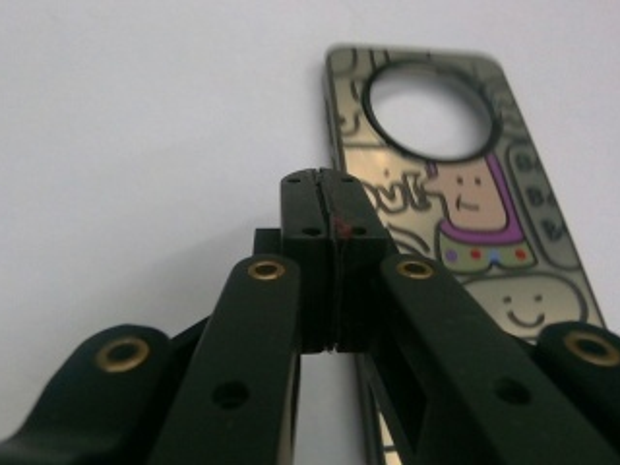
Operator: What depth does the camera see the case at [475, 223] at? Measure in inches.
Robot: Approximately 8.3 in
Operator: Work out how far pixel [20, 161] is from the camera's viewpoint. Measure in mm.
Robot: Approximately 161 mm
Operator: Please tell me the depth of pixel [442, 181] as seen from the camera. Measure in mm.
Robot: Approximately 221 mm
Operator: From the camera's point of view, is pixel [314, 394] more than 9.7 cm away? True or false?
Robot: True
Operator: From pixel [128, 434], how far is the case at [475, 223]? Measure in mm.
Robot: Approximately 195 mm
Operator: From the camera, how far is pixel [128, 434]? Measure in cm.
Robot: Approximately 4.9 cm
